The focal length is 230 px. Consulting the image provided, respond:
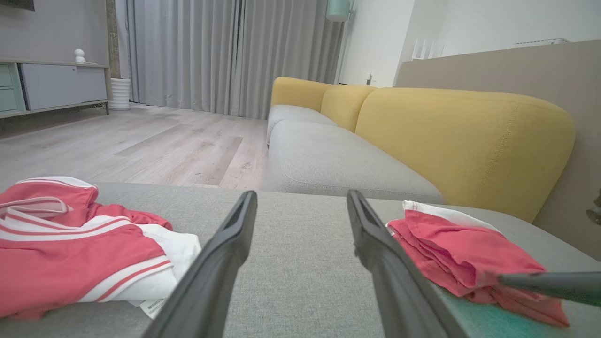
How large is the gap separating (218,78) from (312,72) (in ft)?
4.562

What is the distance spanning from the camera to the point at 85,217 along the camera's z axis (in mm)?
258

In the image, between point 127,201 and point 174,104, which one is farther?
point 174,104

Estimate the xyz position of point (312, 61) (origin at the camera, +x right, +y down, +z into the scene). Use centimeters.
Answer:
(18.0, -176.8, 341.1)

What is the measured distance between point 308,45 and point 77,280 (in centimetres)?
376.3

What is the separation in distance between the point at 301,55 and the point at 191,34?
1.536m

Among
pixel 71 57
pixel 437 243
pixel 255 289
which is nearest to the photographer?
pixel 255 289

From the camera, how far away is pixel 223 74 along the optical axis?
3315 mm

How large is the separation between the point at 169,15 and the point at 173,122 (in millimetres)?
1678

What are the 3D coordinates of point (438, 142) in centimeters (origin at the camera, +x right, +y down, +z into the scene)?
(53.0, -14.0, 87.1)

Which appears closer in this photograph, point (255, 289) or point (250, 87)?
point (255, 289)

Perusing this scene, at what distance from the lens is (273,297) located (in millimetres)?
230

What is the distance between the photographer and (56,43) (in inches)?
77.21

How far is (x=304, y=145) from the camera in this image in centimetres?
94.9

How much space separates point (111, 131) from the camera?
1878 millimetres

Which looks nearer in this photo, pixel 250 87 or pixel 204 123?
pixel 204 123

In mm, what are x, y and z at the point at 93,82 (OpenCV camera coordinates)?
(-1957, -917, 2087)

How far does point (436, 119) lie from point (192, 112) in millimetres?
3146

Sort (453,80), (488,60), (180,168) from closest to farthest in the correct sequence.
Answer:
(488,60), (453,80), (180,168)

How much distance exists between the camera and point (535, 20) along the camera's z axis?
3.440 ft

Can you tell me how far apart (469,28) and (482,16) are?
93 mm

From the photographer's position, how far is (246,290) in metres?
0.233

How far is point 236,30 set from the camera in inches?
123.42
